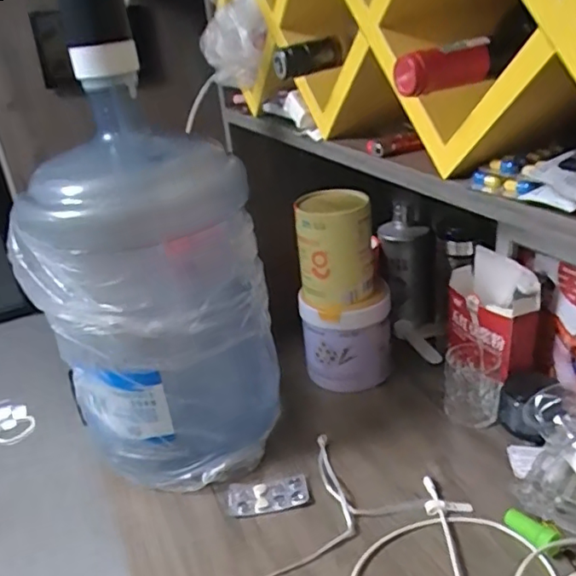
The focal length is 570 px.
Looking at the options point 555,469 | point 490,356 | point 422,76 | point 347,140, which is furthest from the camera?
point 490,356

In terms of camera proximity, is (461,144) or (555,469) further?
(555,469)

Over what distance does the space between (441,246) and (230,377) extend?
0.36 meters

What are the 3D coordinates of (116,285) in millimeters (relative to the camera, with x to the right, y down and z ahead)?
(-169, -3, 565)

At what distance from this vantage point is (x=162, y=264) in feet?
1.87

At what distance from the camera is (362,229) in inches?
28.46

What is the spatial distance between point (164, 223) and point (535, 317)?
0.45m

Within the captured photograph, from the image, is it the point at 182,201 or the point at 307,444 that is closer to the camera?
the point at 182,201

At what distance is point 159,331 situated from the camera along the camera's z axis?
58.7cm

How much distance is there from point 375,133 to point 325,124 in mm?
49

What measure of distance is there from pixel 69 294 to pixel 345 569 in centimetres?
39.4

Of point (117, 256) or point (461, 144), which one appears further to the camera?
point (117, 256)

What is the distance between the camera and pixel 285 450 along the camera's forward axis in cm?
74.2

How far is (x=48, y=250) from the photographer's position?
22.36 inches

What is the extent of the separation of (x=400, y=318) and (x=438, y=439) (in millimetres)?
260

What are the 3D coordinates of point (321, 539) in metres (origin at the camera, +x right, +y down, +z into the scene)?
(0.035, 0.265, 0.604)

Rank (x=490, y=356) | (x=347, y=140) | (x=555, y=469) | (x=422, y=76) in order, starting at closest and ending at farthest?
(x=422, y=76) → (x=347, y=140) → (x=555, y=469) → (x=490, y=356)

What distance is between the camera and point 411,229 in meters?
0.93

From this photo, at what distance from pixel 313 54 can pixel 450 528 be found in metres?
0.50

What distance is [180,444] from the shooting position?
0.67 meters

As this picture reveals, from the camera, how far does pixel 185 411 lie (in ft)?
2.14

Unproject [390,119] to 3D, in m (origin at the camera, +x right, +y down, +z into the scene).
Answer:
(0.095, -0.156, 0.534)

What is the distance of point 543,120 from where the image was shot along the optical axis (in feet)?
1.26
